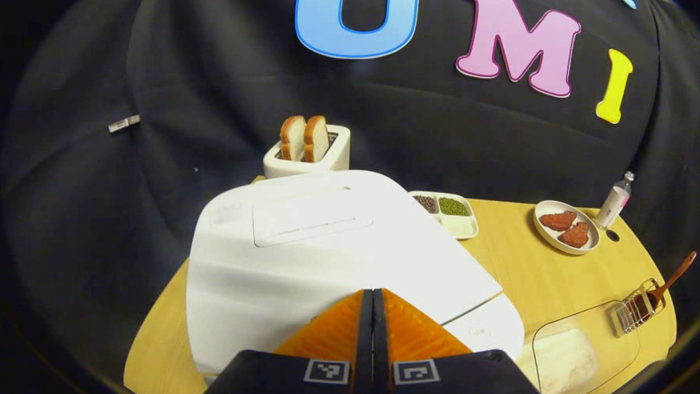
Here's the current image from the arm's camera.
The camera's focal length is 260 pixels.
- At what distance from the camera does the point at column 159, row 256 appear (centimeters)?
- 67.7 cm.
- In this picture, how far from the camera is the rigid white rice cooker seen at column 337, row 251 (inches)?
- 7.8 in.
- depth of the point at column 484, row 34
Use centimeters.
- 39.9 cm.
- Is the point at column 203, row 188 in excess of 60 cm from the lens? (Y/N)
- Y.
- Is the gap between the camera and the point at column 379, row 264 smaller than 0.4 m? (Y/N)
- Y.
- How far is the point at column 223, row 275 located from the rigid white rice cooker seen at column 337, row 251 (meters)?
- 0.096 m.
